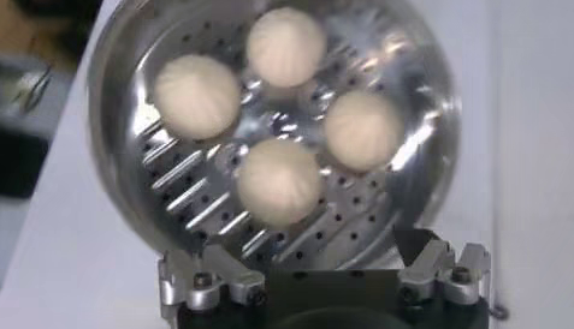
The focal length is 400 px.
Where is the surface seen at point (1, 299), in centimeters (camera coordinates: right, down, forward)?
(-30.7, 14.6, 44.9)

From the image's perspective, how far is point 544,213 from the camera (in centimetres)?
56.0

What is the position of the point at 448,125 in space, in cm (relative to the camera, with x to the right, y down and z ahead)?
(13.7, -3.3, 32.8)

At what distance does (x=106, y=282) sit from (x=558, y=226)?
613mm

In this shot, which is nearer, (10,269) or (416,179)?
(416,179)

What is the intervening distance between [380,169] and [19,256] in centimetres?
40.9

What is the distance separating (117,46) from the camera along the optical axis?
12.79 inches

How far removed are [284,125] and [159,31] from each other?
147 mm

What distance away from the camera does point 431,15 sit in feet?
2.08

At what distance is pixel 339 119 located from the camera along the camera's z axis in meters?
0.34

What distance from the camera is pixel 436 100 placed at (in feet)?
1.13

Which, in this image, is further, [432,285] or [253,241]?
[253,241]

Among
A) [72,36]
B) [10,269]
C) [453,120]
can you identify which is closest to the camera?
[453,120]

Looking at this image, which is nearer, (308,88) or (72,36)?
(308,88)

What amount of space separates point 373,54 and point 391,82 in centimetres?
3.6

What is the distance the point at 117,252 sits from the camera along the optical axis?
476 millimetres

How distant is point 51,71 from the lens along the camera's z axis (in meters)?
1.05

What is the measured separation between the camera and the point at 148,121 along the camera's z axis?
36.7cm

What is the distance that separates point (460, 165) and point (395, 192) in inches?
10.55

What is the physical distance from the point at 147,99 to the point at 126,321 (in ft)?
0.84

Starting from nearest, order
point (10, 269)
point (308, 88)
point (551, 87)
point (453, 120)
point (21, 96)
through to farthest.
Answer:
point (453, 120)
point (308, 88)
point (10, 269)
point (551, 87)
point (21, 96)

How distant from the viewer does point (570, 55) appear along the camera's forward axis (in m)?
0.65

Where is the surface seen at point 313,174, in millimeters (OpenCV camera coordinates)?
(22, 8, 323)
